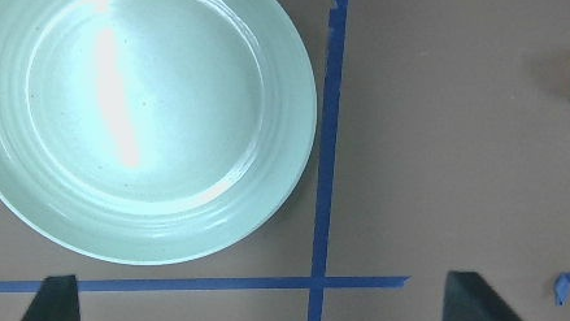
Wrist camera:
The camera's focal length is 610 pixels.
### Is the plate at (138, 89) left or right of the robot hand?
Left.

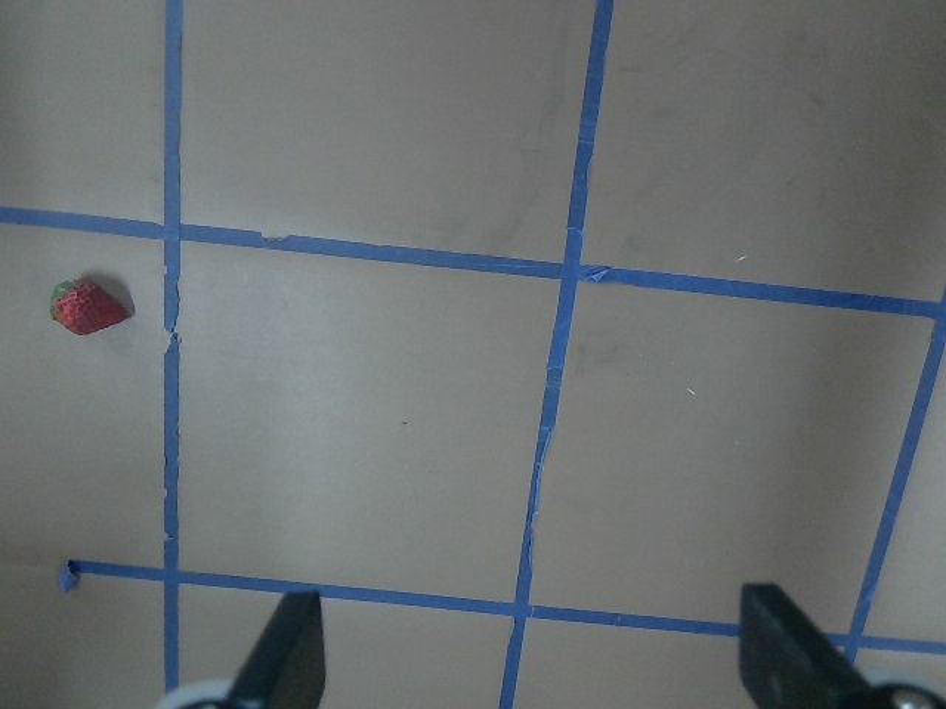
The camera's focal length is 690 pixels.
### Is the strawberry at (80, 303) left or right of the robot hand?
Left.

